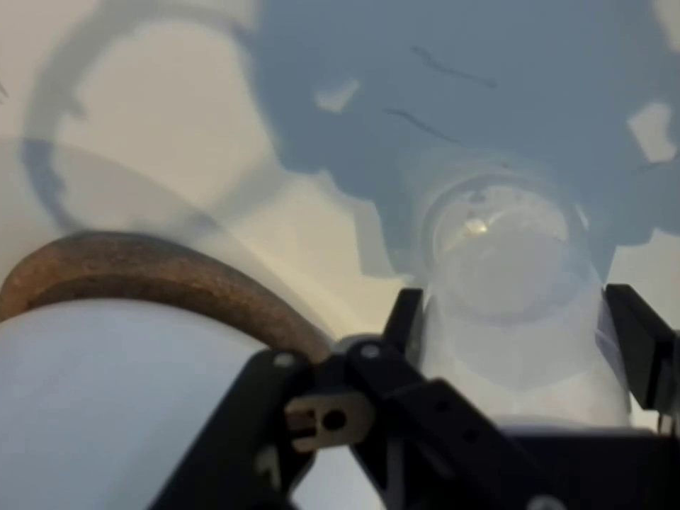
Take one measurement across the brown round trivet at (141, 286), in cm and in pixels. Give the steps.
Actual size ≈ 12.8 cm
Opposite edges: (10, 270), (291, 306)
Apparent size = √((291 − 10)² + (306 − 270)²) = 283 px
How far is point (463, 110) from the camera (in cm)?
16.3
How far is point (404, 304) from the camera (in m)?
0.15
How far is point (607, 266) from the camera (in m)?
0.18
